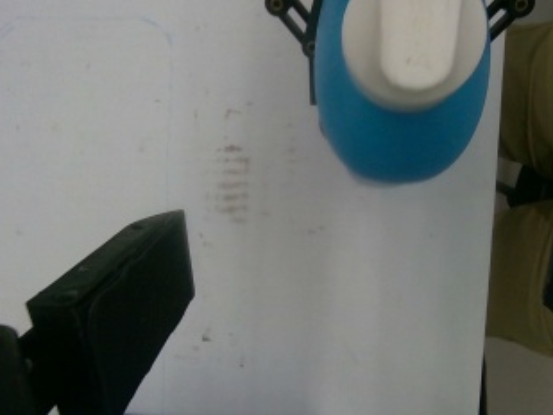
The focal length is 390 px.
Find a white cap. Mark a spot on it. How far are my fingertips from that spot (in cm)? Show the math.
Where the fingertips would meet: pixel (360, 226), depth ≈ 11.4 cm
White cap: pixel (416, 25), depth ≈ 7.8 cm
Forward = object depth - fingertip depth = 7.8 - 11.4 = -3.6 cm
Right of the fingertips ≈ 0.8 cm
Down from the fingertips ≈ -4.3 cm
Straight-line distance = √(forward² + right² + down²) = √((-3.6)² + 0.8² + (-4.3)²) = 5.7 cm
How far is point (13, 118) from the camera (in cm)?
37.0
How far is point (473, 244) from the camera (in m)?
0.35
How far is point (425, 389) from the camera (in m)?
0.36
